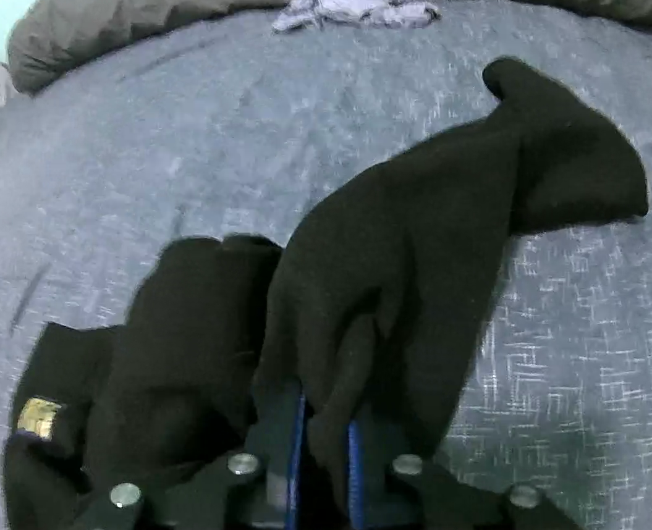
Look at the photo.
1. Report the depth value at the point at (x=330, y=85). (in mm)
353 millimeters
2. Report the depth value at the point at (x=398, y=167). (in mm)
160 millimeters
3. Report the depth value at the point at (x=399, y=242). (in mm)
142 millimeters
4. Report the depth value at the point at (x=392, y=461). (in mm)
76 millimeters
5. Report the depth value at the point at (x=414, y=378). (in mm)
156 millimeters
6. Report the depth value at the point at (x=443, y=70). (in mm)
338 millimeters
